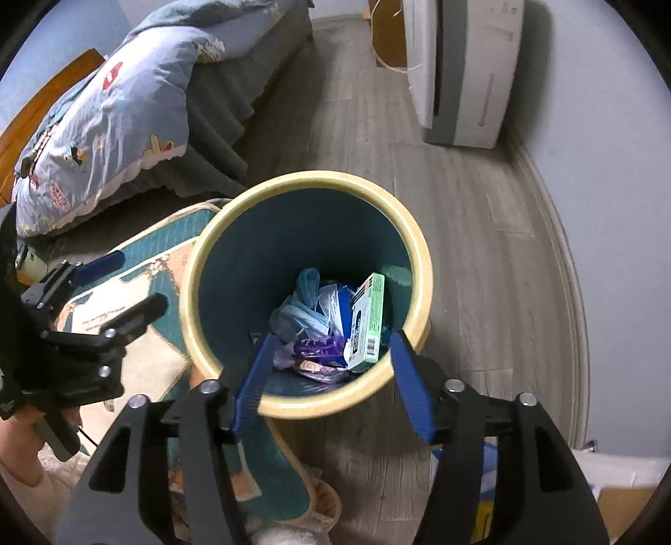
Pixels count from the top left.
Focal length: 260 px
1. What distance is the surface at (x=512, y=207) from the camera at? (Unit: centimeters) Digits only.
51.5
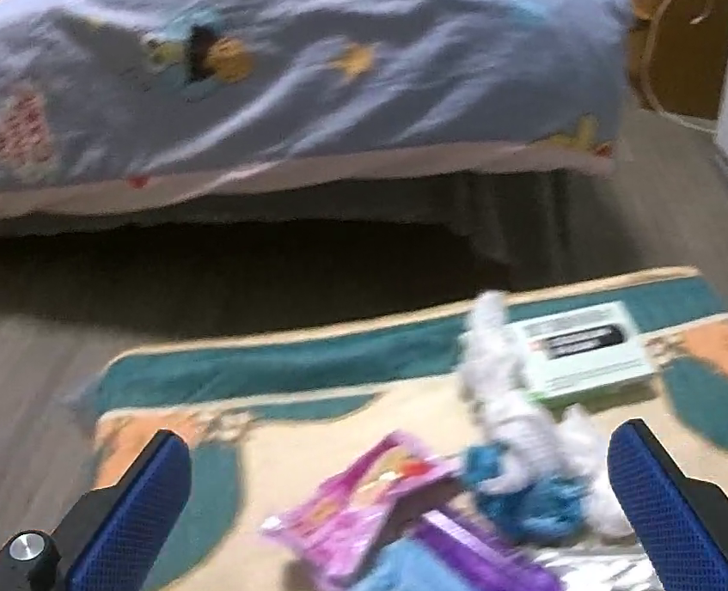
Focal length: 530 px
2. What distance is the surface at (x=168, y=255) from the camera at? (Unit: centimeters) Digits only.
89.8
